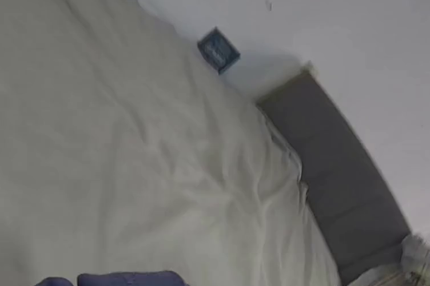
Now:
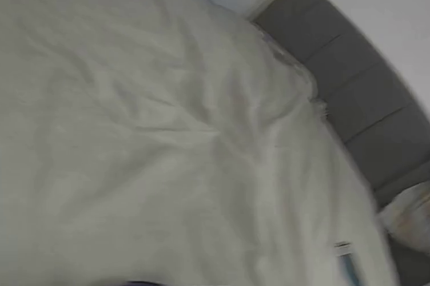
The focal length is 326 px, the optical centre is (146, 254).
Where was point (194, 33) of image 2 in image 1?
[212, 108]
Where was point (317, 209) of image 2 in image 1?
[293, 277]
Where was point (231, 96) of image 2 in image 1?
[236, 169]
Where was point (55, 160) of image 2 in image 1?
[117, 193]
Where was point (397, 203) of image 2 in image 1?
[360, 281]
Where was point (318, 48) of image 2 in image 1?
[310, 137]
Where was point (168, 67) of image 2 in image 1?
[194, 135]
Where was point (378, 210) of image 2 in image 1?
out of view
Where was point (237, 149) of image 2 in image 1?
[239, 215]
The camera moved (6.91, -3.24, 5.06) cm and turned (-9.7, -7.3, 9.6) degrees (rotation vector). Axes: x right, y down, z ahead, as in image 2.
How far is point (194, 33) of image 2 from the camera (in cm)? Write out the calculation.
Match in image 1: (212, 108)
Lens distortion: too large to triangulate
Depth by eye ≈ 54.0 cm
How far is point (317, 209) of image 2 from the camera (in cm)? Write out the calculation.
Match in image 1: (293, 277)
Lens distortion: too large to triangulate
Depth by eye ≈ 50.8 cm
